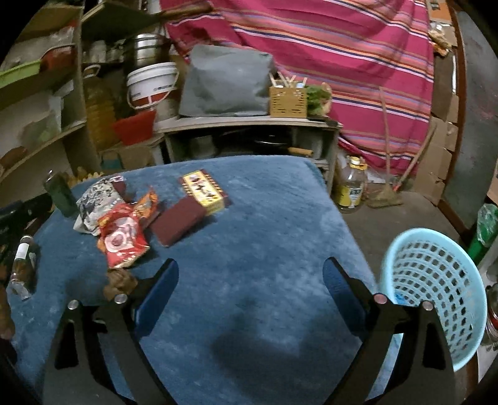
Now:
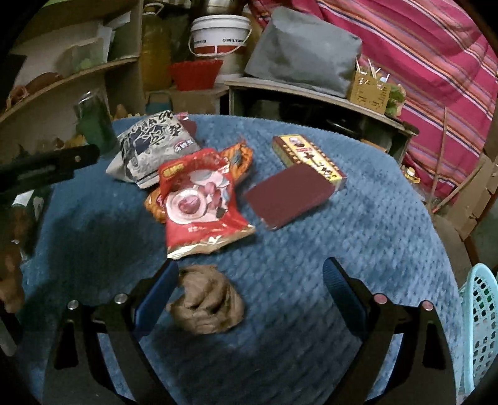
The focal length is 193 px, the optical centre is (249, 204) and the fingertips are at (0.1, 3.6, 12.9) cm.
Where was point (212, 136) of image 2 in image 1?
[140, 188]
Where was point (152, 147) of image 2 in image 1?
[96, 207]
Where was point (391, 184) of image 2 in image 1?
[281, 187]
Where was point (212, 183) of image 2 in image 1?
[128, 225]
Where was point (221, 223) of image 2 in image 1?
[134, 248]
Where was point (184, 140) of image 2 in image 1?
[115, 199]
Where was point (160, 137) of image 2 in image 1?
[100, 199]
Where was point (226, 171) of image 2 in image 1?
[133, 215]
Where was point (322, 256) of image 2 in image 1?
[196, 259]
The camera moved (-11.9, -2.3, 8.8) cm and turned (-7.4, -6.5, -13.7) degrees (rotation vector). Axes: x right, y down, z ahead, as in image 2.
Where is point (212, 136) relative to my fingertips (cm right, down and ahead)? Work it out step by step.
Same point in image 1: (140, 188)
Lens distortion: too large to triangulate
Estimated depth ≈ 31.3 cm
Right of the camera ≈ -6.4 cm
Down from the camera ≈ -11.8 cm
From the fingertips = (right, down, depth) − fingertips = (-6.4, -11.8, 31.3) − (0.1, 3.6, 12.9) = (-6.5, -15.4, 18.4) cm
Between the fingers? no
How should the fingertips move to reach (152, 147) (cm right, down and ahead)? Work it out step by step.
Same point in image 1: (96, 207)
Lens distortion: too large to triangulate
Estimated depth ≈ 20.8 cm
Right of the camera ≈ -12.0 cm
Down from the camera ≈ -7.0 cm
From the fingertips = (right, down, depth) − fingertips = (-12.0, -7.0, 20.8) − (0.1, 3.6, 12.9) = (-12.1, -10.6, 7.9) cm
Between the fingers? no
